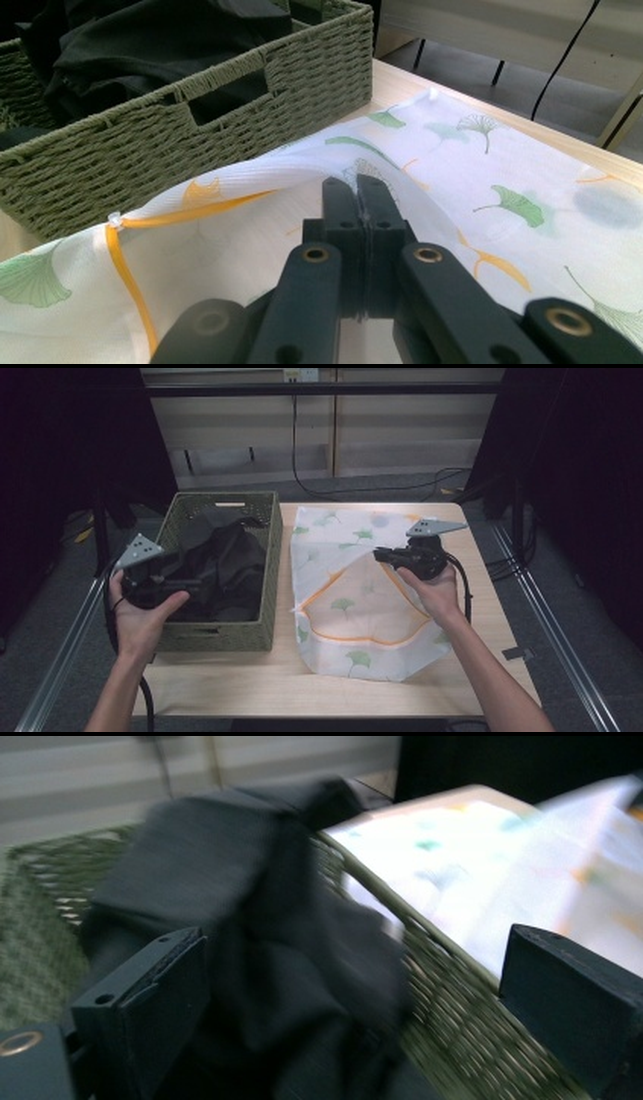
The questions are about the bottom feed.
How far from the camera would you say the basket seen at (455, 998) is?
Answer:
9.1 inches
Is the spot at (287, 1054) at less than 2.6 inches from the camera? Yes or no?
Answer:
No
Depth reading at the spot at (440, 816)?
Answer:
24.2 inches
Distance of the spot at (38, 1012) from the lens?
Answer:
8.9 inches
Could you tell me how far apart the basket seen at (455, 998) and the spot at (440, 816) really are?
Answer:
18.6 inches
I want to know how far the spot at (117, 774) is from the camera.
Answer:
47.2 inches
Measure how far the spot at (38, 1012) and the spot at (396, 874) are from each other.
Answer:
16.4 inches
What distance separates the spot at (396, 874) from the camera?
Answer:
18.9 inches
